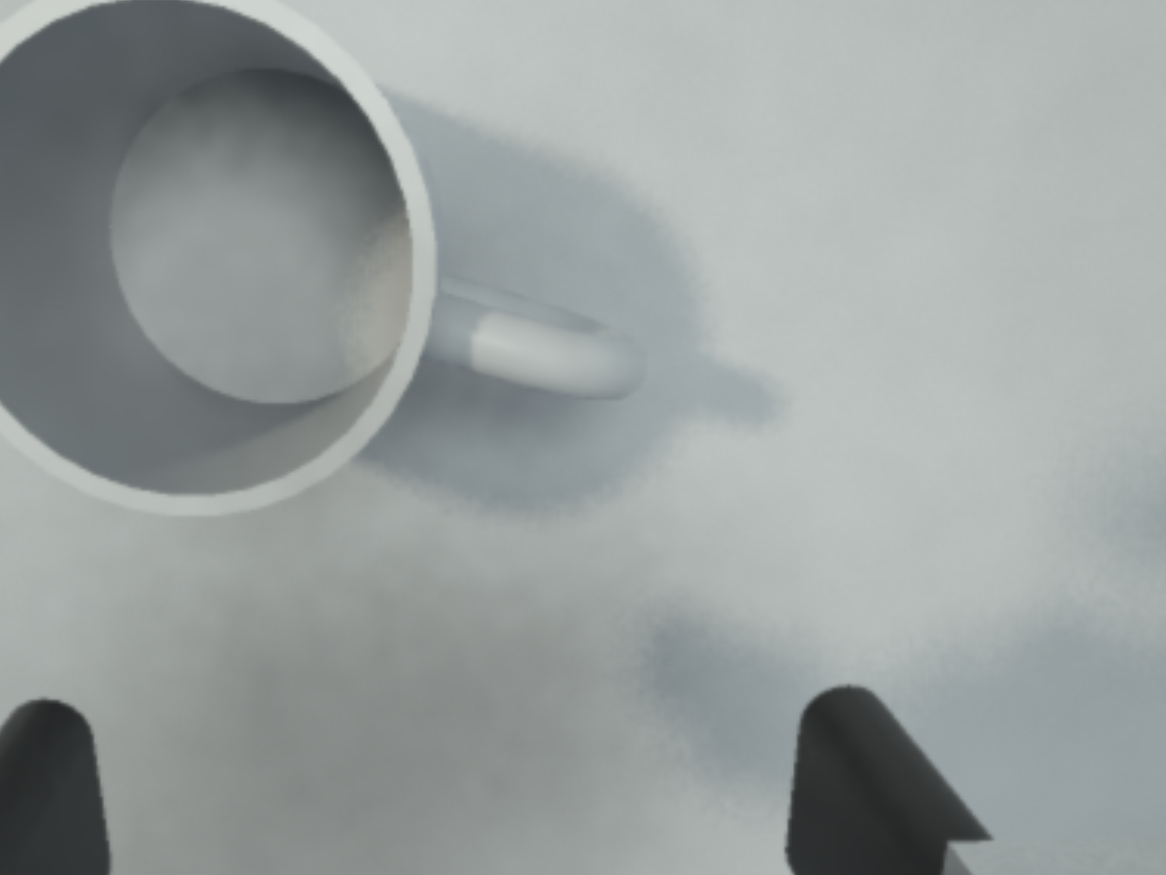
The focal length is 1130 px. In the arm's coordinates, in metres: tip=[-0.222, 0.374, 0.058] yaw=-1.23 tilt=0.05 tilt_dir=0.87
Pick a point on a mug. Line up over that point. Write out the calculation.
Mug: at (201, 251)
Spot straight below the gripper: (457, 490)
Gap right in the picture ≈ -0.050 m
Gap up in the picture ≈ 0.050 m
Picture right, in the arm's axes = (cos(yaw), sin(yaw)) = (cos(-1.23), sin(-1.23)) = (0.334, -0.942)
Picture up, in the arm's axes = (-sin(yaw), cos(yaw)) = (0.942, 0.334)
Move = gap right · picture right + gap up · picture up = -0.050 · (0.334, -0.942) + 0.050 · (0.942, 0.334) = (0.030, 0.064) m
New position = tip + move = (-0.222, 0.374) + (0.030, 0.064) = (-0.192, 0.438) m
Length of the move = √(0.030² + 0.064²) = 0.071 m
Lined up before moving (within 0.02 m)? 0.071 ≥ 0.02, so no
